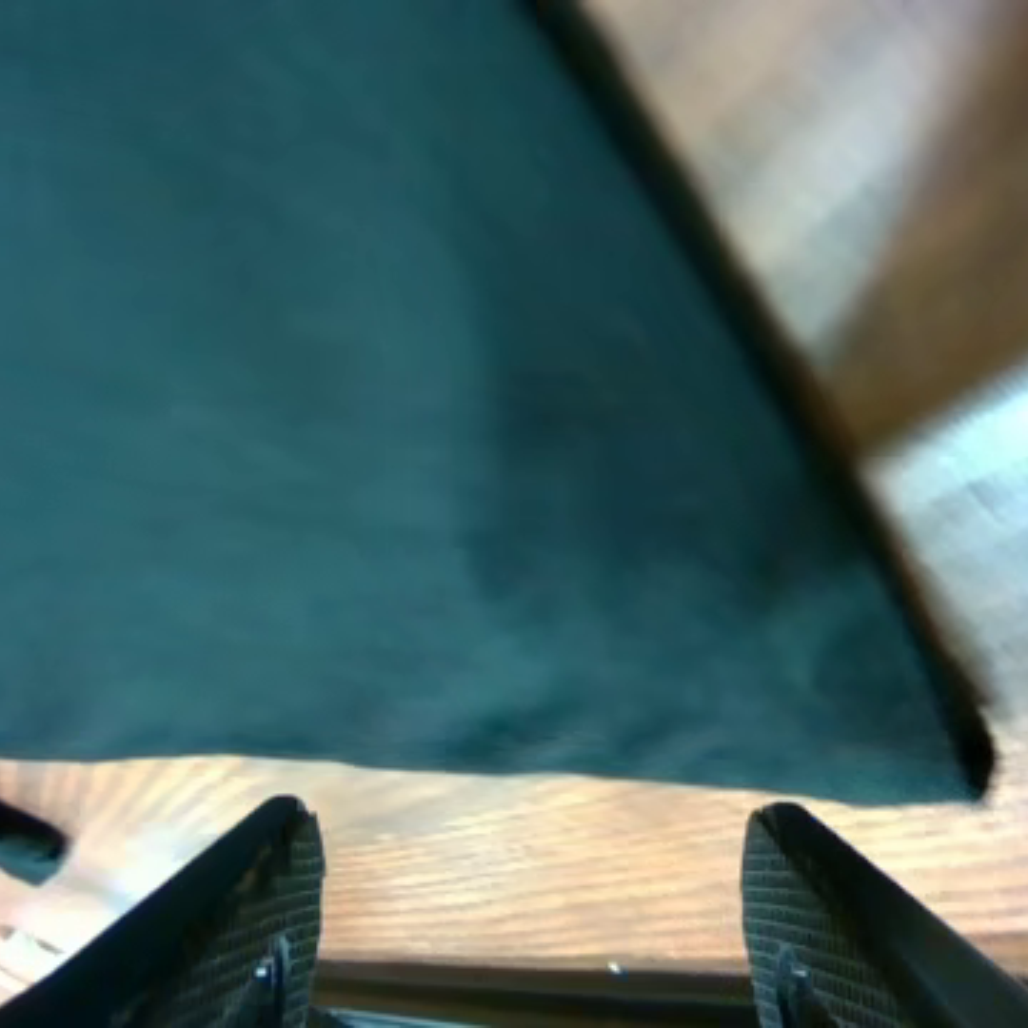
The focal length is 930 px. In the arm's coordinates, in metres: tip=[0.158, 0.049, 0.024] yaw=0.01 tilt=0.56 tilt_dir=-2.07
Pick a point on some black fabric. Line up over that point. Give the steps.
Black fabric: at (209, 424)
Going straight down, the gripper lands at: (611, 578)
Gap right in the picture ≈ -0.053 m
Gap up in the picture ≈ 0.011 m
Picture right, in the arm's axes = (cos(yaw), sin(yaw)) = (cos(0.01), sin(0.01)) = (1.000, 0.010)
Picture up, in the arm's axes = (-sin(yaw), cos(yaw)) = (-0.010, 1.000)
Move = gap right × picture right + gap up × picture up = -0.053 × (1.000, 0.010) + 0.011 × (-0.010, 1.000) = (-0.053, 0.010) m
Goal = tip + move = (0.158, 0.049) + (-0.053, 0.010) = (0.105, 0.059) m
Length of the move = √((-0.053)² + 0.010²) = 0.054 m
Lined up before the move (within 0.02 m)? 0.054 ≥ 0.02, so no
